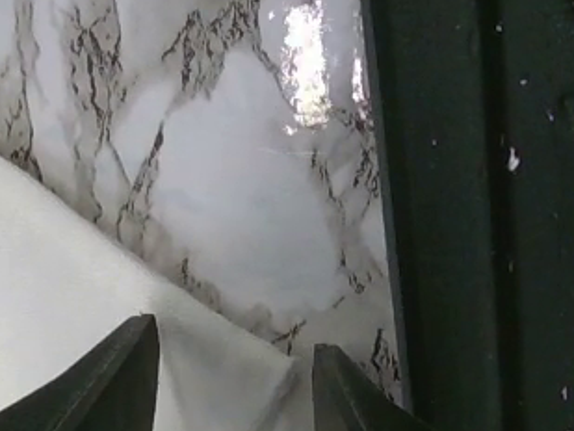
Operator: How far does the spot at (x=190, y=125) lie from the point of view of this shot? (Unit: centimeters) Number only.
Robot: 16.4
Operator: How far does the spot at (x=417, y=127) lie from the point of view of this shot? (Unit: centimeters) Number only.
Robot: 15.3
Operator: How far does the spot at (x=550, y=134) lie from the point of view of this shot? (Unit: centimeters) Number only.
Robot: 14.6
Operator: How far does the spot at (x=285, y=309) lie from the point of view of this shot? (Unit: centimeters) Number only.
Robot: 16.0
